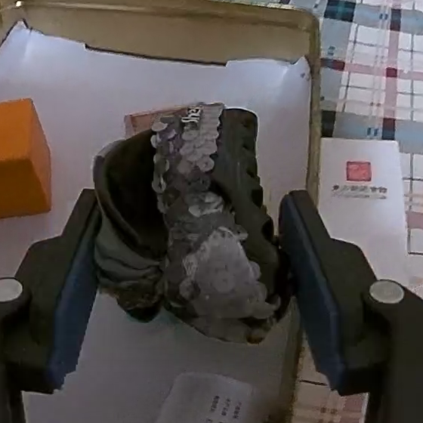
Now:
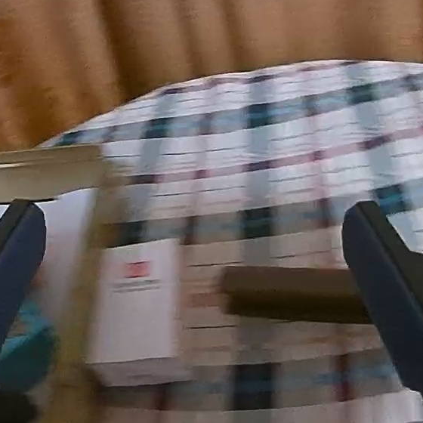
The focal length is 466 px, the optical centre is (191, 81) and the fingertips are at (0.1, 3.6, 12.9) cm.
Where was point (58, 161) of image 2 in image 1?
[237, 20]
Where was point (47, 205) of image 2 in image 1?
[212, 69]
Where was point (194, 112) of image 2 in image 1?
[378, 3]
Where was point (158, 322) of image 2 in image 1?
[390, 241]
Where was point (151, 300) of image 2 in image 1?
[377, 212]
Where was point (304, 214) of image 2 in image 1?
out of view
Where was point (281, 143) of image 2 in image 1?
out of view
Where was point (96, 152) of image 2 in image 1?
[304, 21]
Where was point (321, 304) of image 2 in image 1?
out of view
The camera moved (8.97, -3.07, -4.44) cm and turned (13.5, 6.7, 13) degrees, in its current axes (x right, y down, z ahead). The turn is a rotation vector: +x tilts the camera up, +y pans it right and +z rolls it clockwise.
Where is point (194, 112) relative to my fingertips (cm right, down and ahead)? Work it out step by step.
In image 1: (378, 3)
Lens distortion: too large to triangulate
Estimated depth ≈ 38.3 cm
Right of the camera = (x − centre x) × depth / focal length = (194 − 191) × 38.3 / 466 = 0.2 cm
Down from the camera = (y − centre y) × depth / focal length = (112 − 81) × 38.3 / 466 = 2.5 cm
From the fingertips = (right, down, depth) − fingertips = (0.2, 2.5, 38.3) − (0.1, 3.6, 12.9) = (0.1, -1.1, 25.4) cm
Would closing now pinch that exact spot? no
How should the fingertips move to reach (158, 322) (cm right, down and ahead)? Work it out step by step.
In image 1: (390, 241)
Lens distortion: too large to triangulate
Estimated depth ≈ 19.5 cm
Right of the camera ≈ -1.6 cm
Down from the camera ≈ 11.2 cm
From the fingertips = (right, down, depth) − fingertips = (-1.6, 11.2, 19.5) − (0.1, 3.6, 12.9) = (-1.7, 7.6, 6.6) cm
Would closing now pinch that exact spot? no
